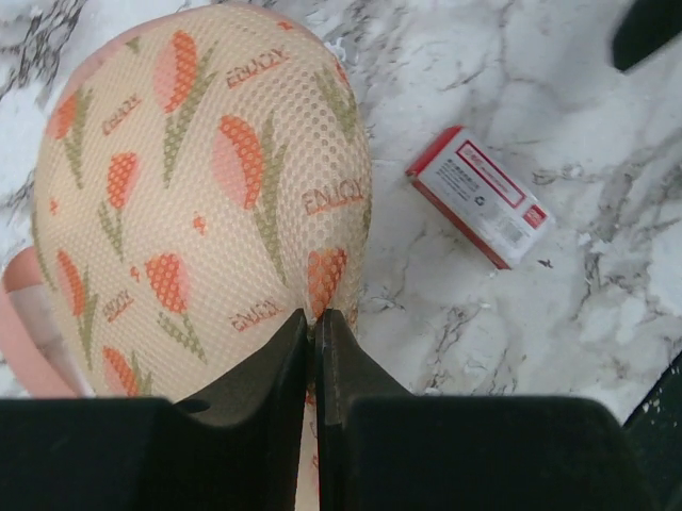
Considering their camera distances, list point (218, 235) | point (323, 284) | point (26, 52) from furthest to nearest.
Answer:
point (26, 52) > point (218, 235) > point (323, 284)

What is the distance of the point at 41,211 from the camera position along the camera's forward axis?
7.77 inches

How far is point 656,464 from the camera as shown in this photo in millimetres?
257

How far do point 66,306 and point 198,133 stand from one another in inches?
4.13

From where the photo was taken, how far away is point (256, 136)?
0.145m

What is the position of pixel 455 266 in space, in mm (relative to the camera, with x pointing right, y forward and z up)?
(62, 252, -6)

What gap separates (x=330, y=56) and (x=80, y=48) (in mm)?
170

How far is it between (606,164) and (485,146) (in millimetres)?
70

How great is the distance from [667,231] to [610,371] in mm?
85

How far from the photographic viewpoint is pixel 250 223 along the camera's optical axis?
14.8 centimetres

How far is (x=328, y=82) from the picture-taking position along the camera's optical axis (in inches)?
5.54

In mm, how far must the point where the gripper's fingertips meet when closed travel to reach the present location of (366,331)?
104

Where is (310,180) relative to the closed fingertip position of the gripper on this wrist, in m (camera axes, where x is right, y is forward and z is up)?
(0.000, -0.014, 0.042)

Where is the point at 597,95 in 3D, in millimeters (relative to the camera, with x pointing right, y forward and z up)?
(143, 258, 89)

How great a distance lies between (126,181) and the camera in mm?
167

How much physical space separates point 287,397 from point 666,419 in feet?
0.894

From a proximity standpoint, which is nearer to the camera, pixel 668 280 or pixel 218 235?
pixel 218 235

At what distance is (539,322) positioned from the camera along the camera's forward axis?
25.4cm

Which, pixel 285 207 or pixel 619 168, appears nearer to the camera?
pixel 285 207

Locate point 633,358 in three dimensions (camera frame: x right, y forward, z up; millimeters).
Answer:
(164, 257, -58)

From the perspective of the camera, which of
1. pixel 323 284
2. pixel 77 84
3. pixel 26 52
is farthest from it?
pixel 26 52

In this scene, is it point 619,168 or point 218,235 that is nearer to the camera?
point 218,235

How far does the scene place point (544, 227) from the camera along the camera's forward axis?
0.780ft

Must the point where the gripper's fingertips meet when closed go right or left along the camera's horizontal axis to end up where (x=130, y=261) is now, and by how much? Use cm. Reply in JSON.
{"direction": "left", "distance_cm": 6.9}

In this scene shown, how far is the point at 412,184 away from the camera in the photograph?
0.246m

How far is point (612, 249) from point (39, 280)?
0.307 metres

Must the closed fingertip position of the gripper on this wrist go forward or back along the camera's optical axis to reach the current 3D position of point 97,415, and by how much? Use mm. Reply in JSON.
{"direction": "back", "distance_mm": 117}
